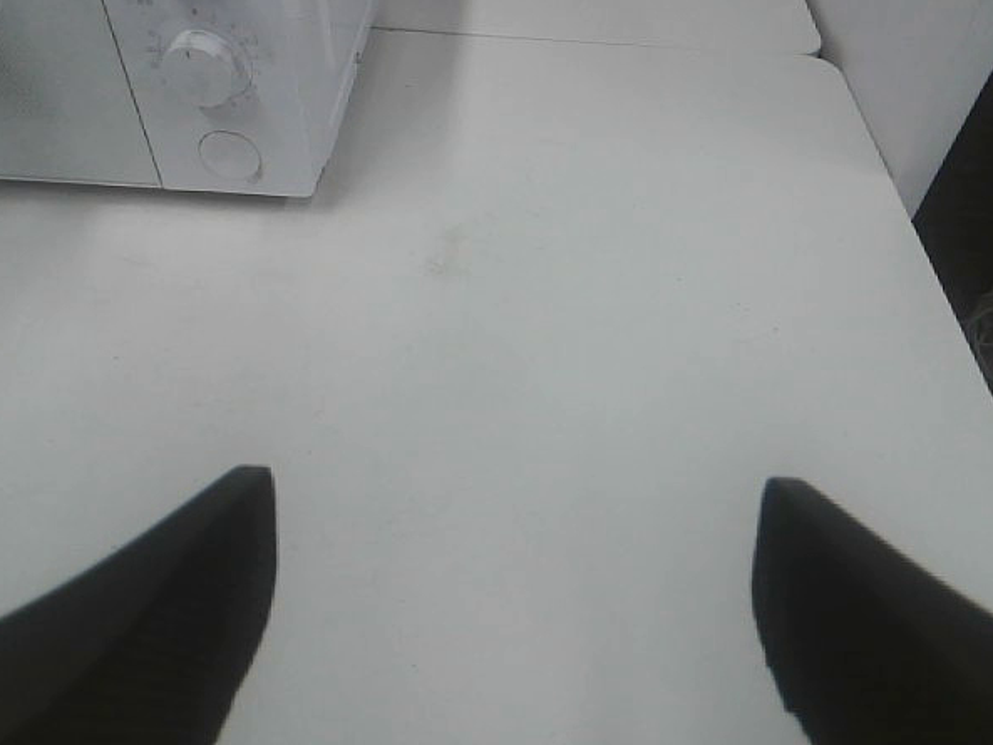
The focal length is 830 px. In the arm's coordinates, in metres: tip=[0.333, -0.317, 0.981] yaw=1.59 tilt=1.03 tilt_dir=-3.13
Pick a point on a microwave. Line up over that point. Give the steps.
Microwave: at (293, 44)
Spot straight below the gripper: below the picture
Error right in the picture ≈ -0.116 m
Error up in the picture ≈ 0.346 m
Picture right, in the arm's axes = (cos(yaw), sin(yaw)) = (cos(1.59), sin(1.59)) = (-0.019, 1.000)
Picture up, in the arm's axes = (-sin(yaw), cos(yaw)) = (-1.000, -0.019)
Move = error right × picture right + error up × picture up = -0.116 × (-0.019, 1.000) + 0.346 × (-1.000, -0.019) = (-0.344, -0.123) m
New position = tip + move = (0.333, -0.317) + (-0.344, -0.123) = (-0.011, -0.440) m
Length of the move = √((-0.344)² + (-0.123)²) = 0.365 m
Already lined up (within 0.02 m)? 0.365 ≥ 0.02, so no
